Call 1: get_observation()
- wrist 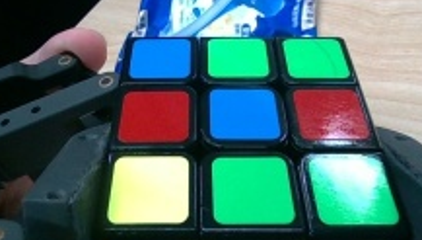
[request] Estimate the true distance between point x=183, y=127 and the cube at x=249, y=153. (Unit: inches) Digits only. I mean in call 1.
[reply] 0.6
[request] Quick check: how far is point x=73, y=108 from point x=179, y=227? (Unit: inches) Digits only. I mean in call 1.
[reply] 3.0
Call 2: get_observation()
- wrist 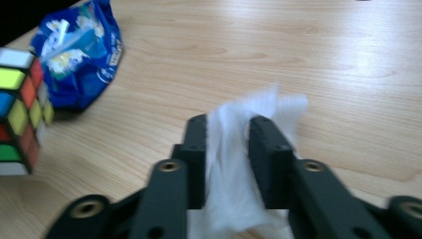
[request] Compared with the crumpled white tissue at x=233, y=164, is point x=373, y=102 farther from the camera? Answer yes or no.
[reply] yes
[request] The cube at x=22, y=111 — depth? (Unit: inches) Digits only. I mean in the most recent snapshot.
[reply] 4.8
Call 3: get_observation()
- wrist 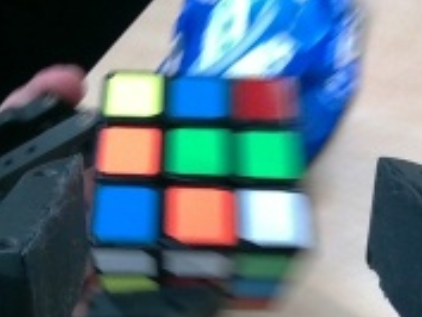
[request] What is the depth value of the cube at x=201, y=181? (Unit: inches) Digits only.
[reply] 5.6
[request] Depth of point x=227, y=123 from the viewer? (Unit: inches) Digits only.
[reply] 5.9
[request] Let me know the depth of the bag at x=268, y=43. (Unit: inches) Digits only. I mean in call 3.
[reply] 12.2
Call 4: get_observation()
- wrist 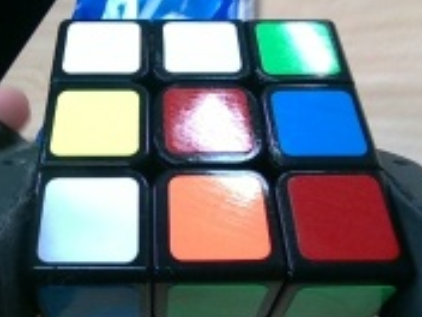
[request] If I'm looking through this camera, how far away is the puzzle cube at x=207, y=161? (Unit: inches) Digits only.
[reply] 3.4
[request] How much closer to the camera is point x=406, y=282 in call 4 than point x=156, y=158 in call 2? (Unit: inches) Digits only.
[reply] 4.0
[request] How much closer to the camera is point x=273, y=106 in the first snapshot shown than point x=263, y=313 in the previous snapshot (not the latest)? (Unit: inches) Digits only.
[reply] 5.9
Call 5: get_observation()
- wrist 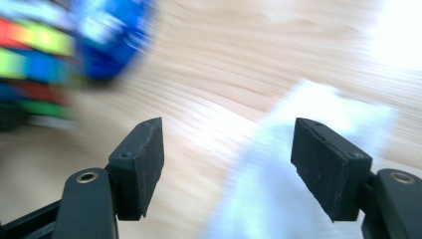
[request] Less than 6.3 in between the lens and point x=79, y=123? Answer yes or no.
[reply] no
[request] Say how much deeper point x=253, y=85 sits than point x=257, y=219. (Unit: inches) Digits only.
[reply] 2.1
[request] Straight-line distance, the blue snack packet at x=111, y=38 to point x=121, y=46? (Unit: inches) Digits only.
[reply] 0.6
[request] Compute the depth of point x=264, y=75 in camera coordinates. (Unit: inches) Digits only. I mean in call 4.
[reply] 3.8
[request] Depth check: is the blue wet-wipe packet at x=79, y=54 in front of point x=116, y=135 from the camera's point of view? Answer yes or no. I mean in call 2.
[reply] no
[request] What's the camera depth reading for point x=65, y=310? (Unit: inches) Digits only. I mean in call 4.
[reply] 3.1
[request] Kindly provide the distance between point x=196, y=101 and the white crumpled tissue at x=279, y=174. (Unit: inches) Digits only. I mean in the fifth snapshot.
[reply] 3.8
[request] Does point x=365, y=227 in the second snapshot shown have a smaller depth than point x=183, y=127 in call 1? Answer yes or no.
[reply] yes
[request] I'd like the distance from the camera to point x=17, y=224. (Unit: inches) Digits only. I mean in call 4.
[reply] 2.9
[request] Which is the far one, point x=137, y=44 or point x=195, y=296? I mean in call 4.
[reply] point x=137, y=44
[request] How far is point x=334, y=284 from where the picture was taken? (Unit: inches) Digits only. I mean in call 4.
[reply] 3.1
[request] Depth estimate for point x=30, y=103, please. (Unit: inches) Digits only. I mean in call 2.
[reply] 5.1
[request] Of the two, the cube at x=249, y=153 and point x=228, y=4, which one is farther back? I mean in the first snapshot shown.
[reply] point x=228, y=4
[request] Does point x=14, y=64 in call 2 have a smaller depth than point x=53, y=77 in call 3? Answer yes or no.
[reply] yes
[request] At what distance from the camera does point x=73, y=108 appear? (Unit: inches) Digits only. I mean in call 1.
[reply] 5.2
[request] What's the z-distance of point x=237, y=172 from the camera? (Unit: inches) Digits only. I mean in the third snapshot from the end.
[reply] 5.6
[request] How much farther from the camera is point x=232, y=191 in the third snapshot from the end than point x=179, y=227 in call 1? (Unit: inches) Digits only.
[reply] 2.7
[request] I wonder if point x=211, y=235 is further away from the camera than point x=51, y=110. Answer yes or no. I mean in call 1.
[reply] no
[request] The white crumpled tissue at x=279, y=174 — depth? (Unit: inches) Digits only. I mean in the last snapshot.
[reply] 5.9
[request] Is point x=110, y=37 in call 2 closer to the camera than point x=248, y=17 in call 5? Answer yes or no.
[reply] no
